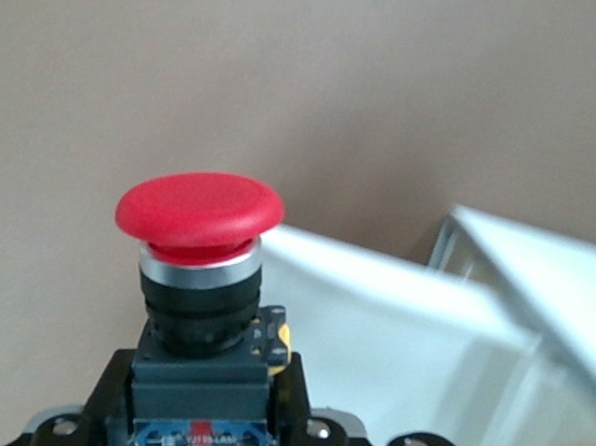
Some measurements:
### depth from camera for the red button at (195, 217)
126 millimetres

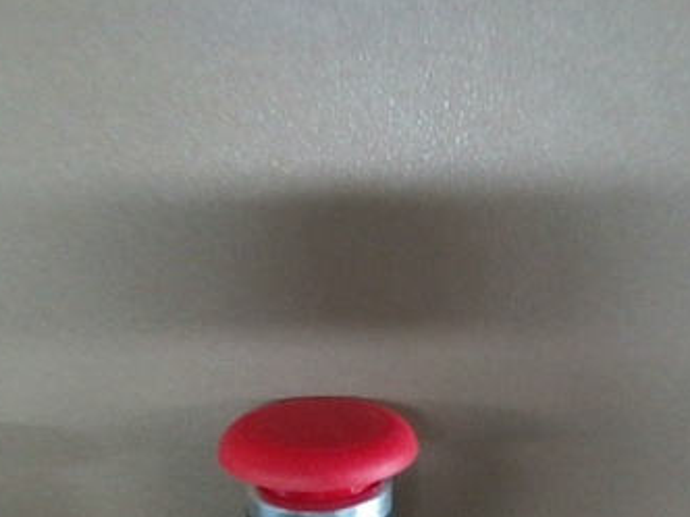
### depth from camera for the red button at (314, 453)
151 millimetres

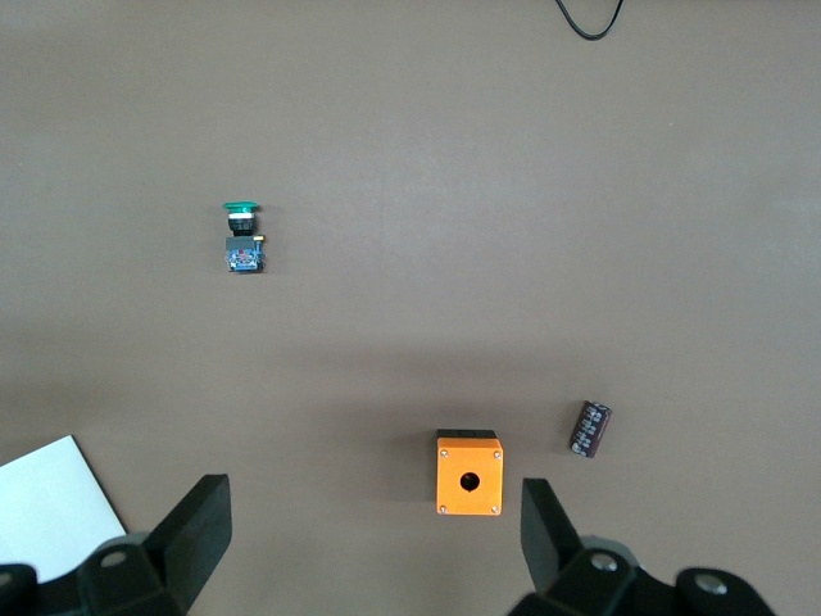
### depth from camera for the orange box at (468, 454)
551 millimetres

